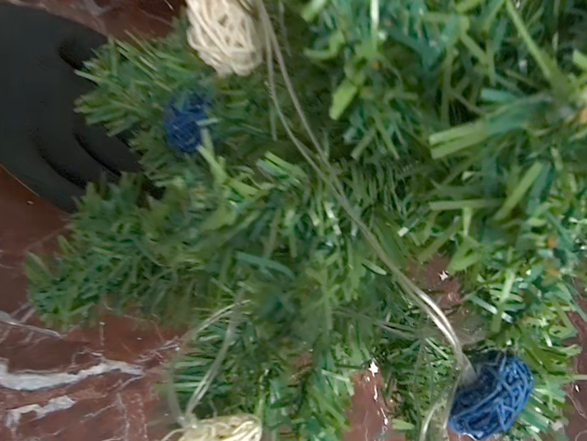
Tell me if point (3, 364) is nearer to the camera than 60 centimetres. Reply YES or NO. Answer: YES
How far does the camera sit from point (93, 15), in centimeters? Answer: It's about 42.2 centimetres away.
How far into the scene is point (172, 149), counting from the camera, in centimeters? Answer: Point (172, 149) sits about 24.6 centimetres away.
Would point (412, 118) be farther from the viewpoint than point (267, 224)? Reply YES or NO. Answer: NO
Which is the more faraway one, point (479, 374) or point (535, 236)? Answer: The more distant is point (479, 374).
